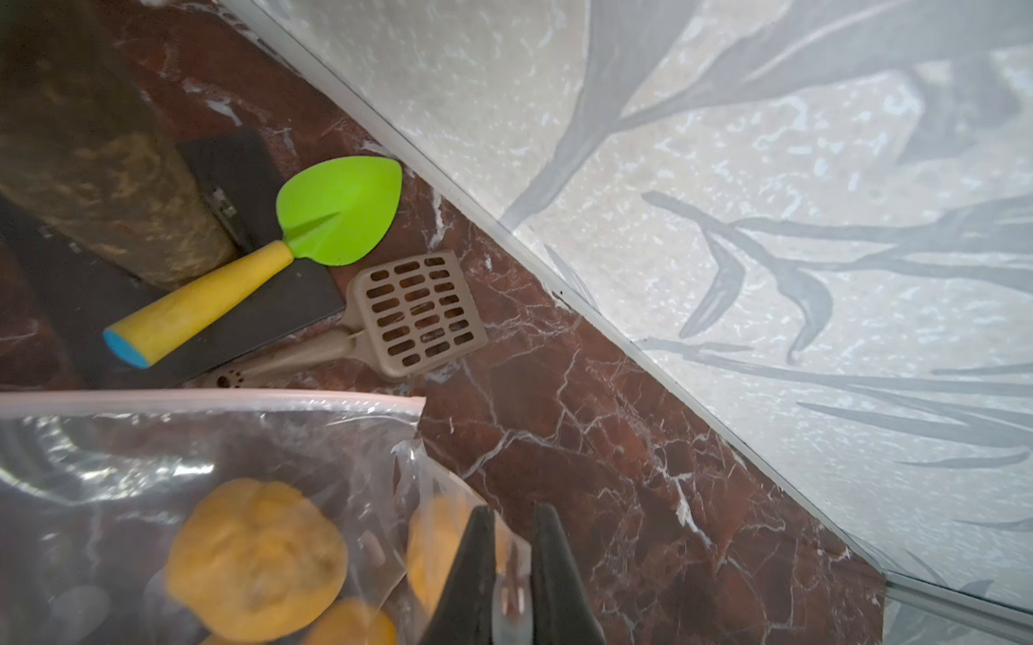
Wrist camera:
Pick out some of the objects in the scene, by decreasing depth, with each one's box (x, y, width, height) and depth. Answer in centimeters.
- green toy shovel: [104, 156, 297, 212]; 27.6 cm
- brown litter scoop: [205, 251, 282, 137]; 27.4 cm
- black flat board: [0, 130, 344, 259]; 21.1 cm
- orange round food: [166, 478, 182, 165]; 18.7 cm

